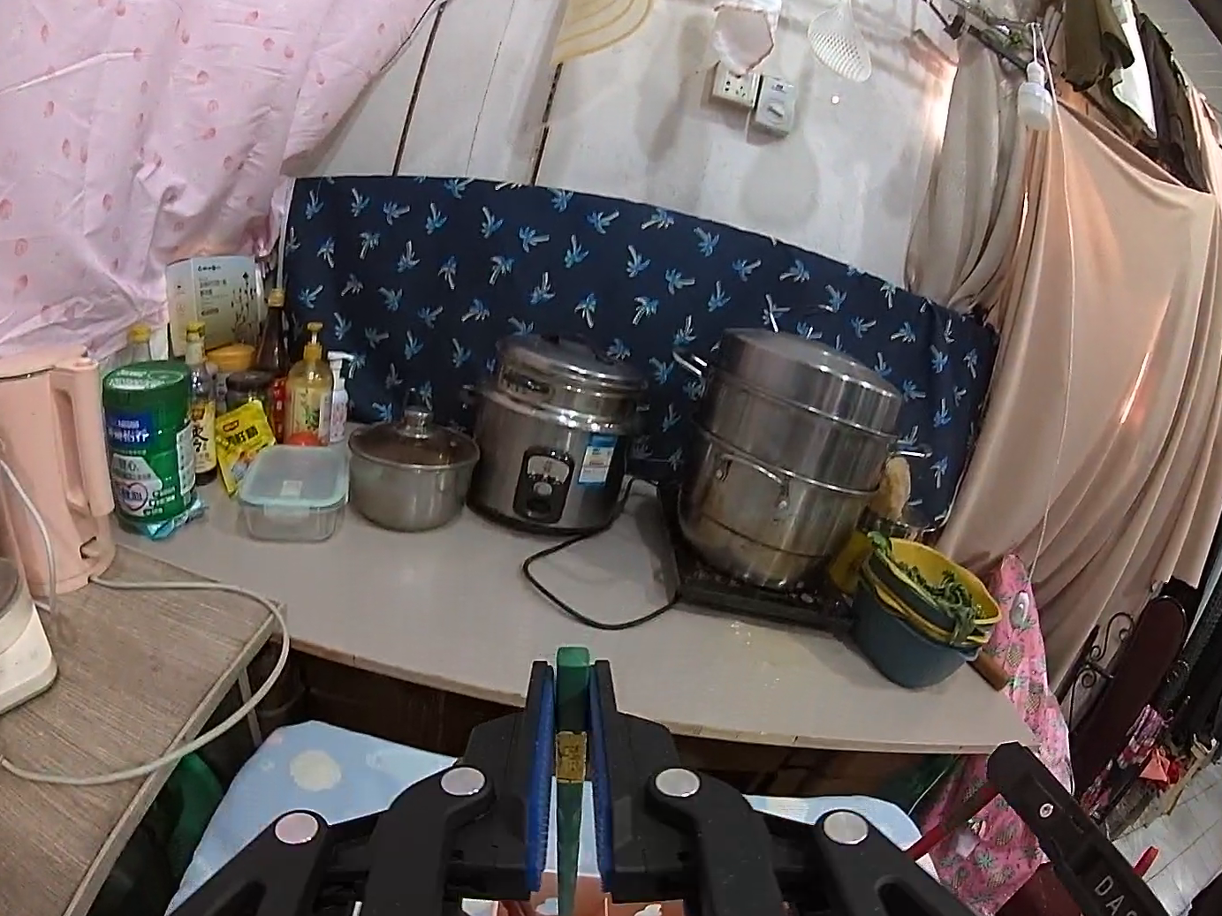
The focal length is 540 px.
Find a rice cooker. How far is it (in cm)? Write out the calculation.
Position in the image: (557, 413)
Edges: (476, 415), (628, 453)
Size in pixels = √((628 - 476)² + (453 - 415)²) = 157 px
Physical size ≈ 22.6 cm
Distance from the camera = focal length · physical size / size in pixels = 540 · 22.6 / 157 = 77.7 cm
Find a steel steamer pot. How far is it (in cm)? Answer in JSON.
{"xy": [797, 425], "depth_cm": 60.9}
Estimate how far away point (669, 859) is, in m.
0.064
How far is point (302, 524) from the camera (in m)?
0.626
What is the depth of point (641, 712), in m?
0.523
